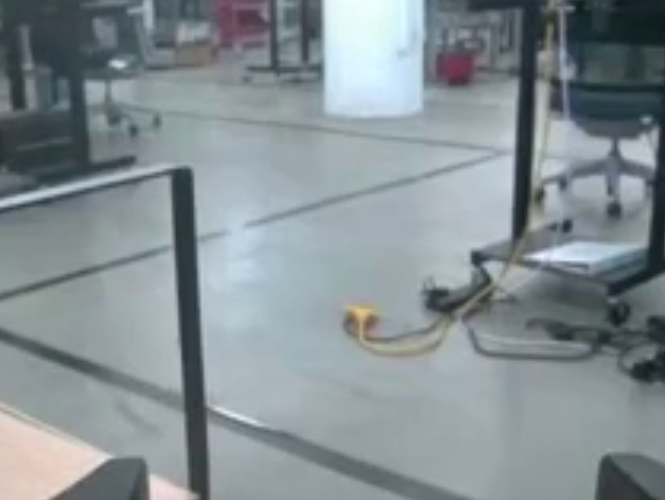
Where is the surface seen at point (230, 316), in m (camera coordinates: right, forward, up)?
(-0.336, 3.353, -0.220)

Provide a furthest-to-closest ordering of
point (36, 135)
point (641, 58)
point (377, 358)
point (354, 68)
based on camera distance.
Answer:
point (354, 68), point (36, 135), point (641, 58), point (377, 358)

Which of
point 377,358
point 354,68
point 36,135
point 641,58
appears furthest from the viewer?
point 354,68

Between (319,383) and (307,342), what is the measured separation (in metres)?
0.332

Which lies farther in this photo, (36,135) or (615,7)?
(36,135)

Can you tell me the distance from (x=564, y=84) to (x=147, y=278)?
1.599 m

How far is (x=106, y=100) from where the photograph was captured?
5501 mm

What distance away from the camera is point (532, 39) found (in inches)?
135.96

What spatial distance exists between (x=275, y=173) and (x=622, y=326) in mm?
2182

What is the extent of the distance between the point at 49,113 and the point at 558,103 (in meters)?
2.423

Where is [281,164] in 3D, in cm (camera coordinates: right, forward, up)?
(-25.6, 506.3, 41.2)

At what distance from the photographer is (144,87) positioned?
581.6 centimetres

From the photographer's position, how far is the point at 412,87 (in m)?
5.624

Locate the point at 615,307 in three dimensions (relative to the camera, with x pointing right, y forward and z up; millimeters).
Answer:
(853, 3182, -178)

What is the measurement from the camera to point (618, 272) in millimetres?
3262

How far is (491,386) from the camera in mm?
2812

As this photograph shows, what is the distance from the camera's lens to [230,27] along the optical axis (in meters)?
5.750

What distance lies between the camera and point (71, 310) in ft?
11.286

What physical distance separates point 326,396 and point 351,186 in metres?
2.211

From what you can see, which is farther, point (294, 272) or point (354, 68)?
point (354, 68)

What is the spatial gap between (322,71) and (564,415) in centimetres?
359.5

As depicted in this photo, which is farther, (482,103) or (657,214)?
(482,103)

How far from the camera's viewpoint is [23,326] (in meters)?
3.313
